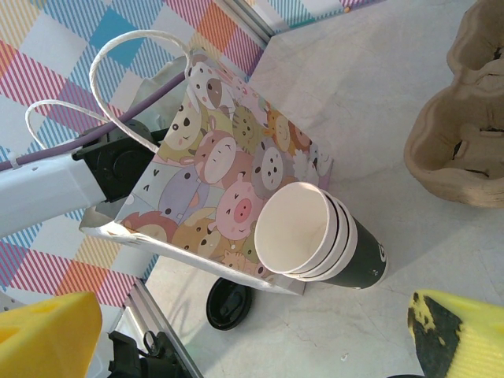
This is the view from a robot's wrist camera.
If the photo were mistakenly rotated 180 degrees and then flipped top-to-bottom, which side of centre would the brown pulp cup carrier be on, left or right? left
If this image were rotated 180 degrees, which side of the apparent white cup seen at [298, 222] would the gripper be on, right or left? right
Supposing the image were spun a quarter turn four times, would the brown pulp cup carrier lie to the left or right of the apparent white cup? right
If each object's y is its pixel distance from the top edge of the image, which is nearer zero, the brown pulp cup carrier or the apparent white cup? the brown pulp cup carrier
